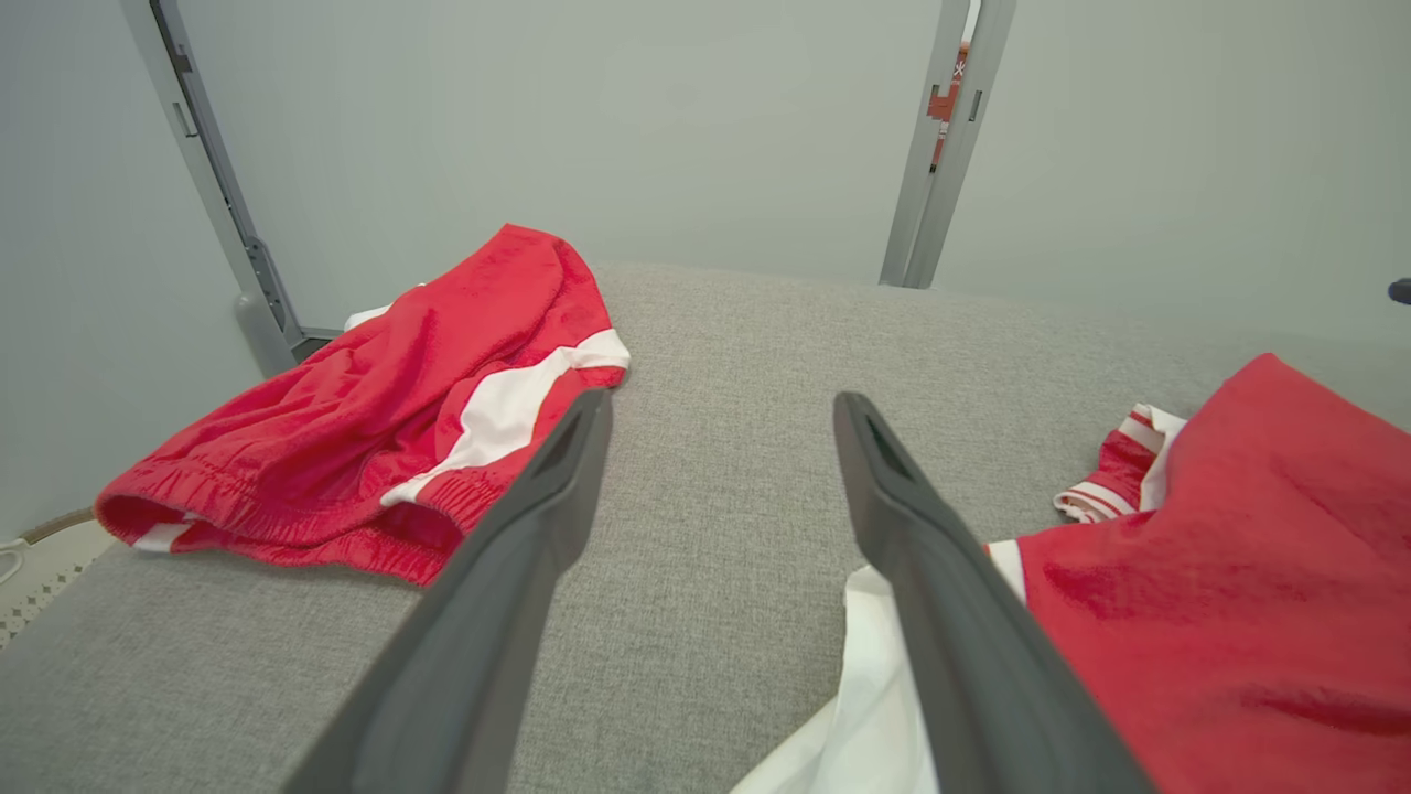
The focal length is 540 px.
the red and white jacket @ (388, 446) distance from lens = 249 millimetres
